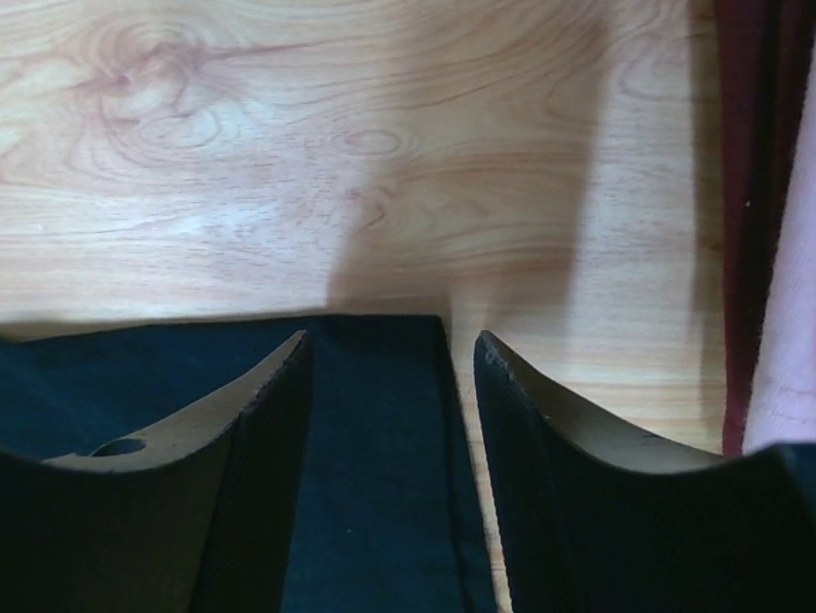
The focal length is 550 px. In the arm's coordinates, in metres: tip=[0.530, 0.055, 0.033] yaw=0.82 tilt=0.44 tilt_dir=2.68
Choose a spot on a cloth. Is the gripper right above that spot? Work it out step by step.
Cloth: pixel (806, 379)
Going straight down, the gripper lands at: (397, 330)
Gap right in the image ≈ 0.084 m
Gap up in the image ≈ 0.018 m (measured in the arm's xy plane; from this camera angle, the point appears below the landing spot)
Image right, in the arm's axes = (cos(yaw), sin(yaw)) = (cos(0.82), sin(0.82)) = (0.682, 0.731)
Image up, in the arm's axes = (-sin(yaw), cos(yaw)) = (-0.731, 0.682)
Move = gap right × image right + gap up × image up = 0.084 × (0.682, 0.731) + 0.018 × (-0.731, 0.682) = (0.044, 0.074) m
New position = tip + move = (0.530, 0.055) + (0.044, 0.074) = (0.574, 0.129) m
Length of the move = √(0.044² + 0.074²) = 0.086 m
Lined up (within 0.02 m)? 0.086 ≥ 0.02, so no
